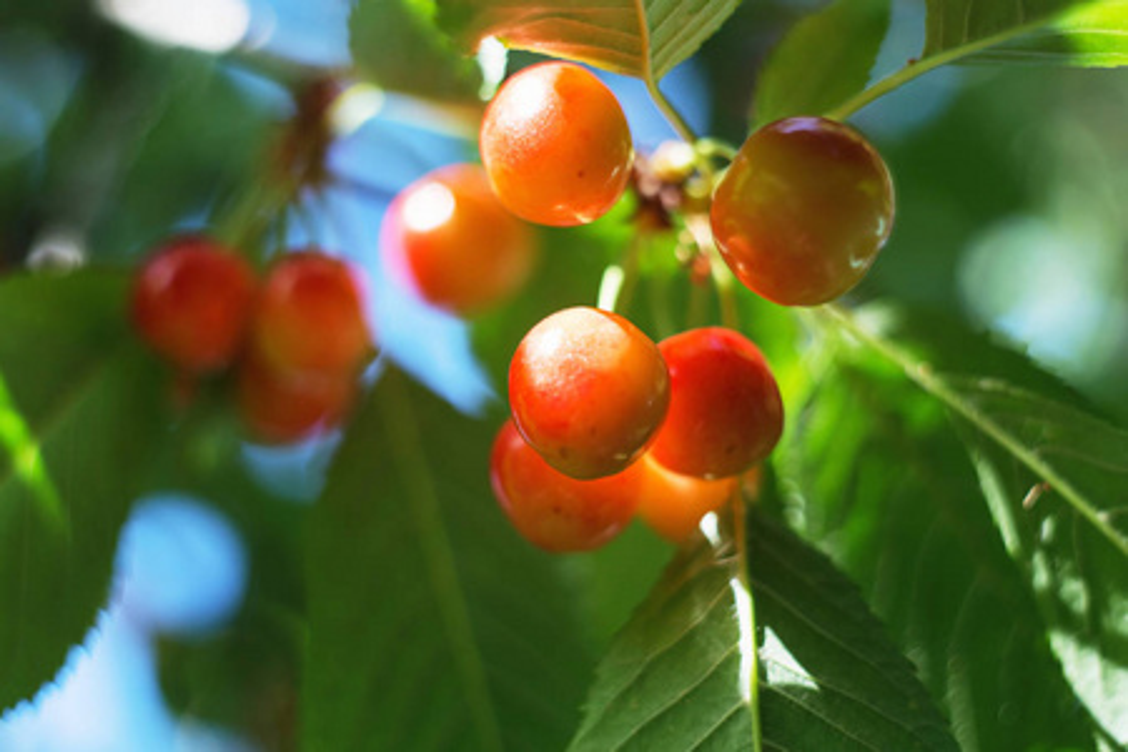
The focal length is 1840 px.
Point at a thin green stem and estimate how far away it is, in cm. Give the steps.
Position in the image: (923, 68)
Edge pixels: (825, 114), (1041, 23)
Size in pixels = sqrt((1041 - 825)^2 + (114 - 23)^2) = 234 px
Real size ≈ 2.6 cm
Distance from the camera = focal length * real size / size in pixels = 1840 * 2.6 / 234 = 20.4 cm
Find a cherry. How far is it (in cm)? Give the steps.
Position in the image: (803, 211)
Edge pixels: (765, 297), (843, 126)
Size in pixels = sqrt((843 - 765)^2 + (297 - 126)^2) = 188 px
Real size ≈ 1.9 cm
Distance from the camera = focal length * real size / size in pixels = 1840 * 1.9 / 188 = 18.6 cm
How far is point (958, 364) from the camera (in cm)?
23.2
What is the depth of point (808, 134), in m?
0.191
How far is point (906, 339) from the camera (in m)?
0.239
